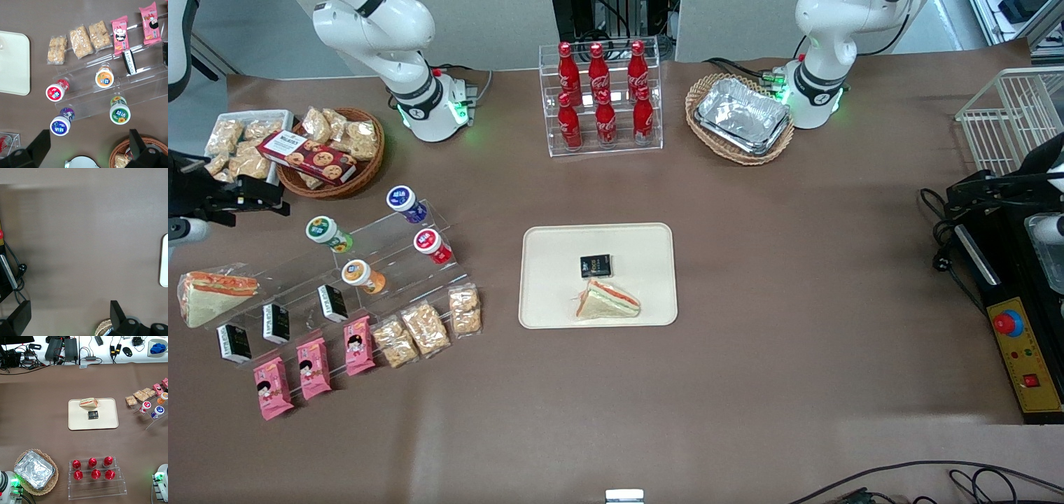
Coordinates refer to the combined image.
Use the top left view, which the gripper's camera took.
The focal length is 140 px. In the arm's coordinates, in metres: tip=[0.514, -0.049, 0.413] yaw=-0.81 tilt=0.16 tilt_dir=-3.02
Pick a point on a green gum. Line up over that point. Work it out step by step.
Green gum: pixel (120, 113)
Going straight down, the gripper lands at: (104, 80)
Gap right in the image ≈ 0.045 m
Gap up in the image ≈ -0.076 m
Image right, in the arm's axes = (cos(yaw), sin(yaw)) = (cos(-0.81), sin(-0.81)) = (0.689, -0.724)
Image up, in the arm's axes = (-sin(yaw), cos(yaw)) = (0.724, 0.689)
Move = gap right · image right + gap up · image up = 0.045 · (0.689, -0.724) + (-0.076) · (0.724, 0.689) = (-0.024, -0.085) m
Goal = tip + move = (0.514, -0.049) + (-0.024, -0.085) = (0.490, -0.134) m
Distance to move = √((-0.024)² + (-0.085)²) = 0.088 m
Lined up before the move (within 0.02 m)? 0.088 ≥ 0.02, so no
